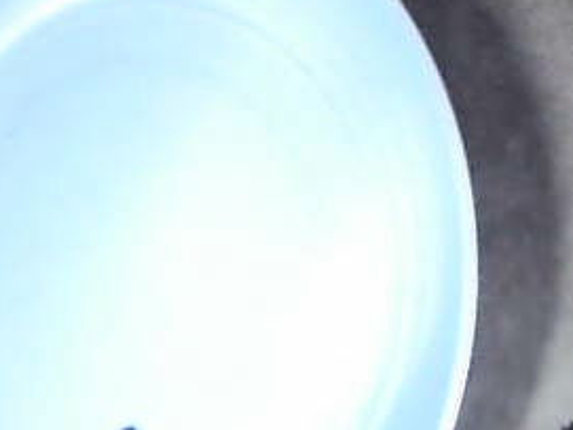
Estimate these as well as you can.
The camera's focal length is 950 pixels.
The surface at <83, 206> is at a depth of two hundred fifty-three millimetres.
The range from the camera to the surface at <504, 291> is two hundred six millimetres.
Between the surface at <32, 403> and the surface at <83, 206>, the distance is fifty-three millimetres.
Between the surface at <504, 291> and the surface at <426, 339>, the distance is twenty-one millimetres.
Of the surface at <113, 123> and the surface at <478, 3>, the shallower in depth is the surface at <478, 3>.
